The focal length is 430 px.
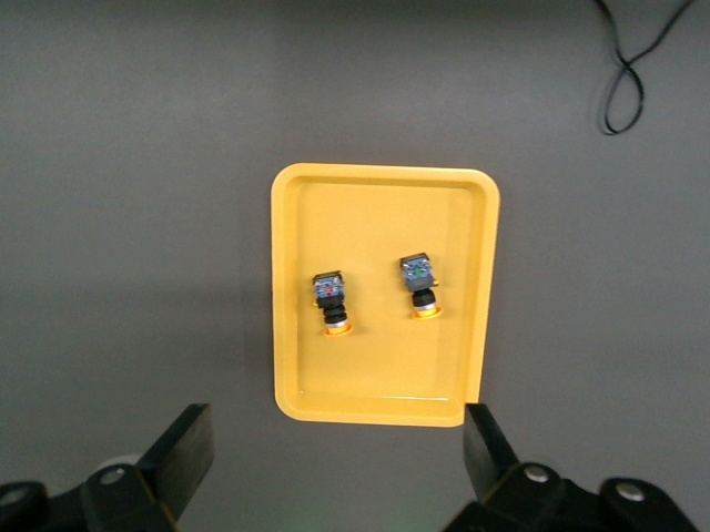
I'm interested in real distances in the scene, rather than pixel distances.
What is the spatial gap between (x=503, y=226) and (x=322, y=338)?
0.272 metres

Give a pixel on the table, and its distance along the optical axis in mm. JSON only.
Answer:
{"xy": [338, 443], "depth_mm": 608}

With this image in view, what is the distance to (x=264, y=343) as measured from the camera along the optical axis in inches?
22.67

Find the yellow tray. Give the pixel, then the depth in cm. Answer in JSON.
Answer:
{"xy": [382, 200], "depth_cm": 52.5}

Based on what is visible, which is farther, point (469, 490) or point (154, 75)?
point (469, 490)

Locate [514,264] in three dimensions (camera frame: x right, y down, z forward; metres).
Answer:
(0.196, -0.004, 0.538)

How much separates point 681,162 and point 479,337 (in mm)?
315

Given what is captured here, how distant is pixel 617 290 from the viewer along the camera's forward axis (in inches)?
21.32

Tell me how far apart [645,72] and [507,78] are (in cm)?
15.4

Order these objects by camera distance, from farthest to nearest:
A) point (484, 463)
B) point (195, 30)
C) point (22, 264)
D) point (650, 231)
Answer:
1. point (22, 264)
2. point (650, 231)
3. point (195, 30)
4. point (484, 463)

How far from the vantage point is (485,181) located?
493 millimetres

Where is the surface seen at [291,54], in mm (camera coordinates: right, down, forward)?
(-77, -245, 491)

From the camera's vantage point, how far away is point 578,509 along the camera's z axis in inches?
3.89

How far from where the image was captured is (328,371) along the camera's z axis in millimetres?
582

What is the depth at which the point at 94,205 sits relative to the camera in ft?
1.775

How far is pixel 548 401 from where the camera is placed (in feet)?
1.905

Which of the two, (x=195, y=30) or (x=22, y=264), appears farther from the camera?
(x=22, y=264)

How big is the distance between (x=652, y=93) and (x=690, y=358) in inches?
13.47

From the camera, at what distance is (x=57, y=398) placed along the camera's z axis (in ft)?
1.993
